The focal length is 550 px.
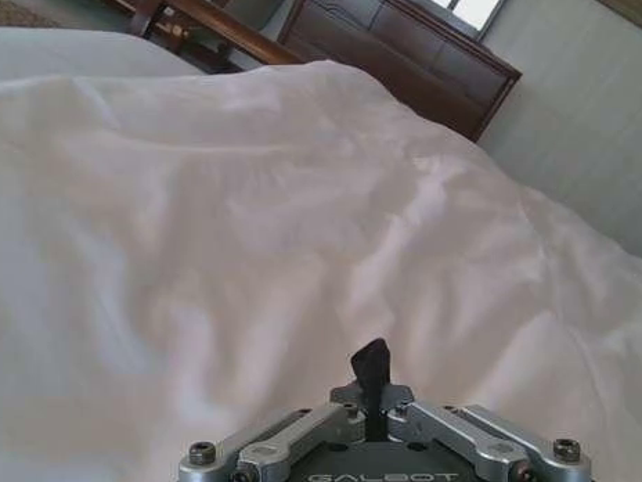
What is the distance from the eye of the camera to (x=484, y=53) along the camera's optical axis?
2.635 metres

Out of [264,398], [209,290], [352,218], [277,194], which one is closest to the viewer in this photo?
[264,398]

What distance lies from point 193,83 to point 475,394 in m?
0.389

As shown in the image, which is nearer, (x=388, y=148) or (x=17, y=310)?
(x=17, y=310)

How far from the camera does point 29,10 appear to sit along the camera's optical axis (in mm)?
2490

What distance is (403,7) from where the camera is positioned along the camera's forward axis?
8.659 ft

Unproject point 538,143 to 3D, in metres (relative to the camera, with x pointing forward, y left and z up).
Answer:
(3.139, -1.258, 0.561)

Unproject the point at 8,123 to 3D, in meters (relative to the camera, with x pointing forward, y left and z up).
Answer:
(0.276, 0.154, 0.057)

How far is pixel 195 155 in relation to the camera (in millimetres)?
385

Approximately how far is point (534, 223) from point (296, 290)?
2.131 feet

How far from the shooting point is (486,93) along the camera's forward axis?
8.804 ft

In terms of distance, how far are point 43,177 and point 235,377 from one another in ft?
0.426

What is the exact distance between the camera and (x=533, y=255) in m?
0.678

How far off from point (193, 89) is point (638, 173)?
3220 millimetres

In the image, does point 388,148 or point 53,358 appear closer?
point 53,358

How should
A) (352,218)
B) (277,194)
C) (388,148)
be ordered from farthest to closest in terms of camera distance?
(388,148), (352,218), (277,194)

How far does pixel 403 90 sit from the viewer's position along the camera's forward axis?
2755 millimetres

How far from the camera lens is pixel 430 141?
105.3 cm

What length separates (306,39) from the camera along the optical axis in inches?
109.30

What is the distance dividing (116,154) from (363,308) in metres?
0.180

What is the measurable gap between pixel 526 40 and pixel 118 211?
315.5 cm

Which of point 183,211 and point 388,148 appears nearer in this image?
point 183,211

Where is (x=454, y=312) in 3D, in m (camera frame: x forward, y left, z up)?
(0.424, -0.105, -0.056)
